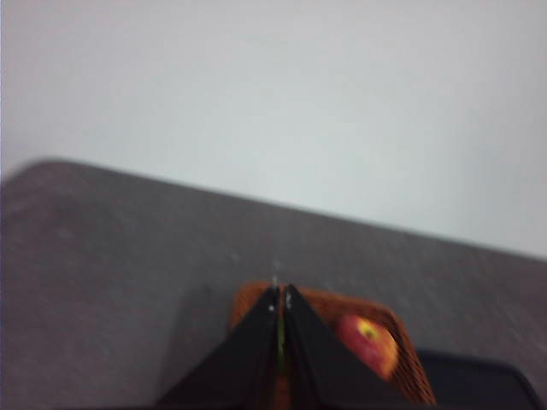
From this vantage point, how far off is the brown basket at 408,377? 39.2 cm
